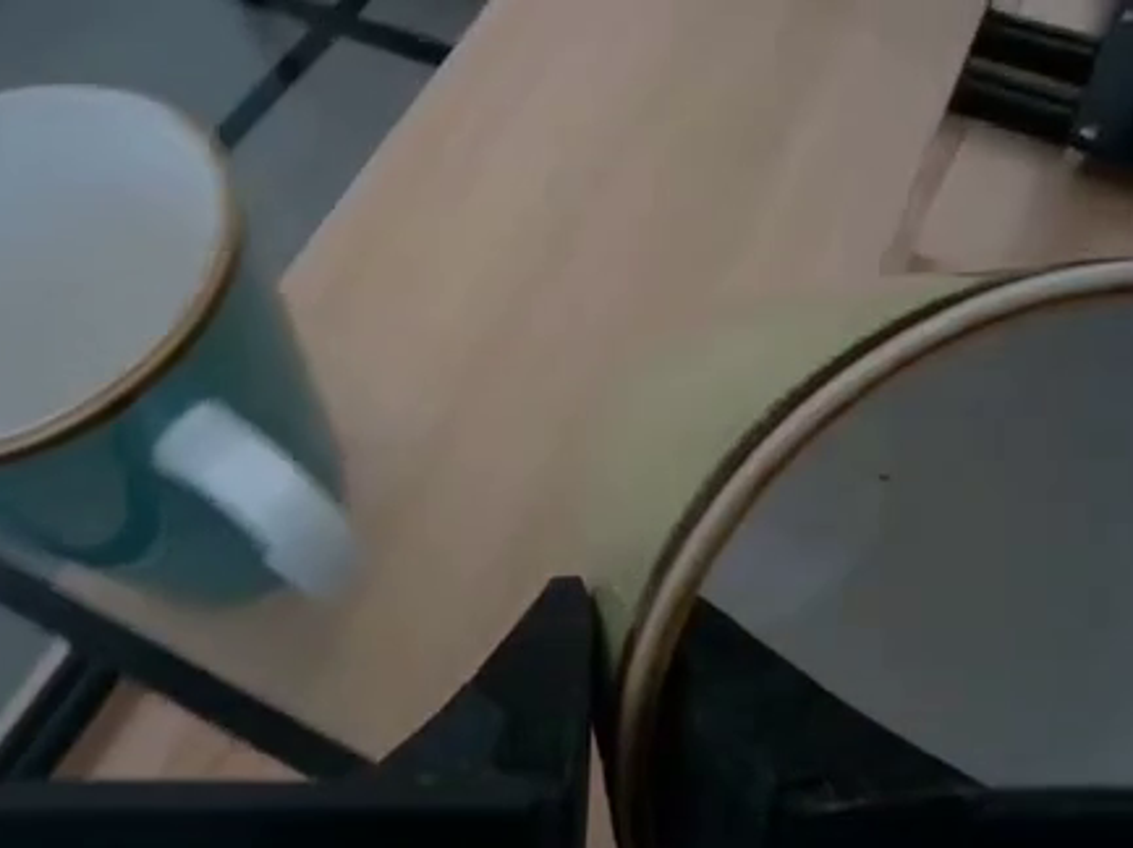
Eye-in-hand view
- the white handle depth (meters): 0.16
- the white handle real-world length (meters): 0.04
